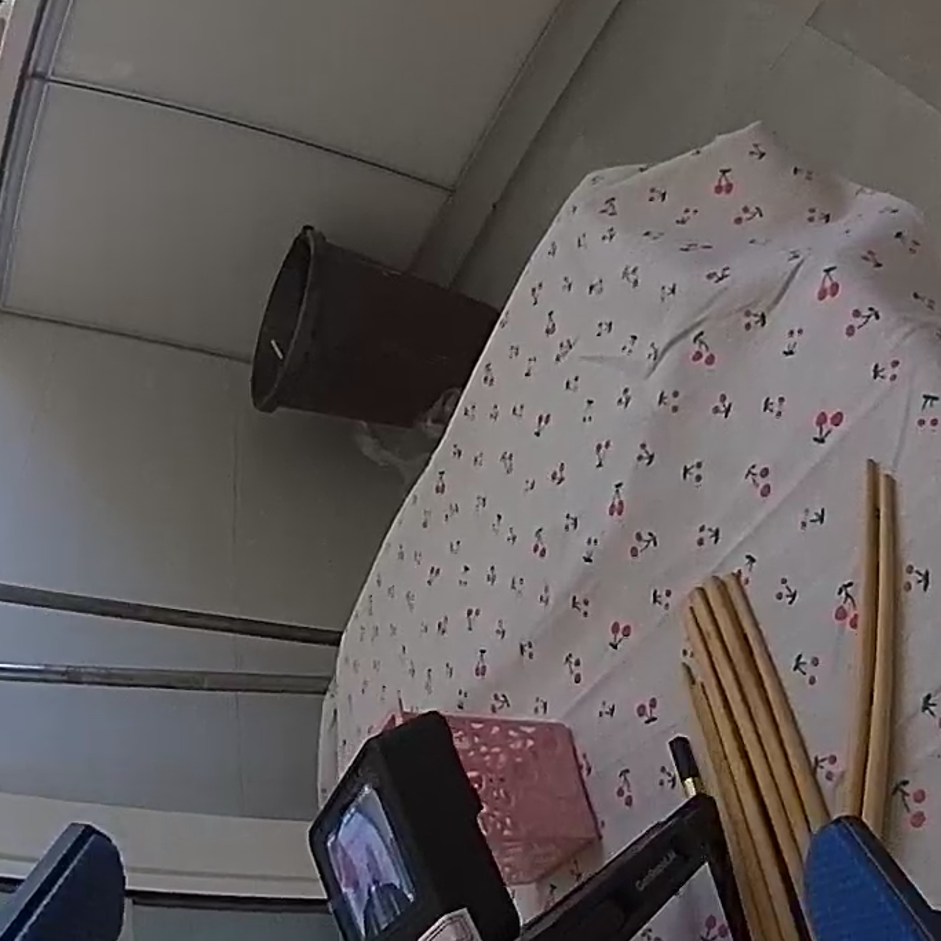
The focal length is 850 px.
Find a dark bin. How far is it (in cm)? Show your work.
Location: (361, 342)
Edges: (335, 414), (398, 270)
Size in pixels = √((398 − 335)² + (414 − 270)²) = 157 px
Real size ≈ 21.0 cm
Distance from the camera = focal length × real size ÷ size in pixels = 850 × 21.0 ÷ 157 = 113.7 cm
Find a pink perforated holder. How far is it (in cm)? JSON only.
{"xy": [522, 765], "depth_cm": 42.3}
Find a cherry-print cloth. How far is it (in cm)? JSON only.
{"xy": [722, 329], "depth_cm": 37.6}
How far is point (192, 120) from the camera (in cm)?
98.7
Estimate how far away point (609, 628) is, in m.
0.426
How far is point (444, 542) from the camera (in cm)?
59.7
